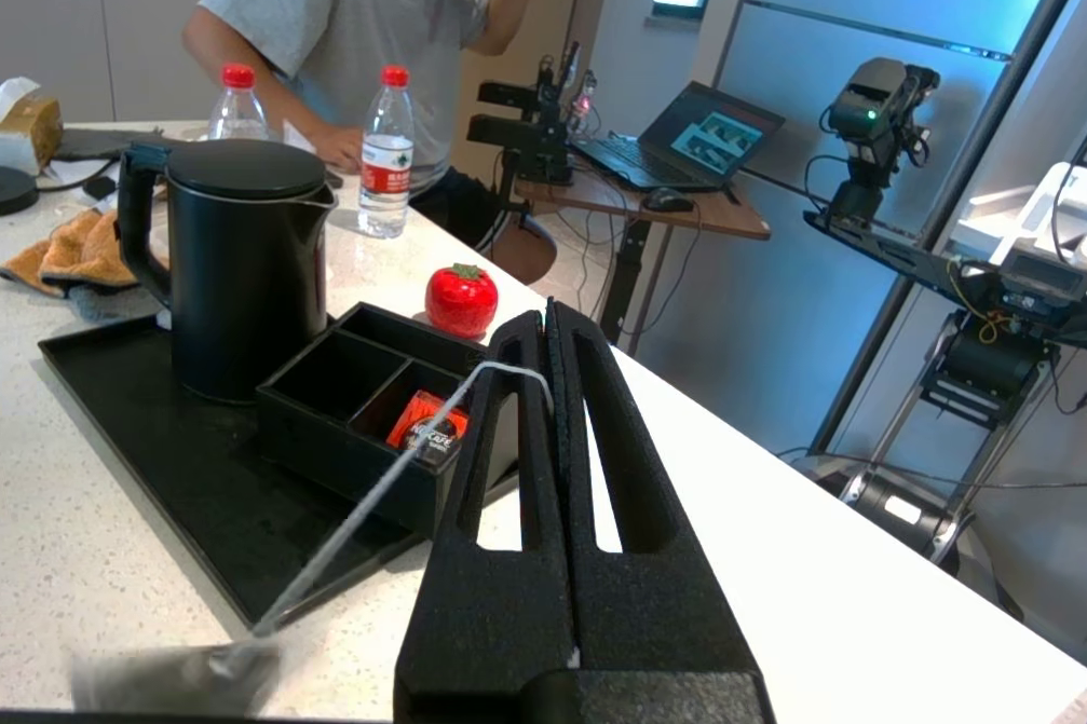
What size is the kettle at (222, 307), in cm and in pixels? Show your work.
Actual size ≈ 21.3 cm
Opposite edges: (219, 400), (229, 139)
Size in the image = sqrt((229 - 219)^2 + (400 - 139)^2) = 261 px
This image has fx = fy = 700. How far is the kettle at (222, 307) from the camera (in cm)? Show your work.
Depth = focal length * actual size / size in the image = 700 * 21.3 / 261 = 57.1 cm
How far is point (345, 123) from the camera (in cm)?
129.0
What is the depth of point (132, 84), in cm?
200.9
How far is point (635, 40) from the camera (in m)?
3.294
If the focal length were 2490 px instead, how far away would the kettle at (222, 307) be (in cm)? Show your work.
Depth = focal length * actual size / size in the image = 2490 * 21.3 / 261 = 203.2 cm
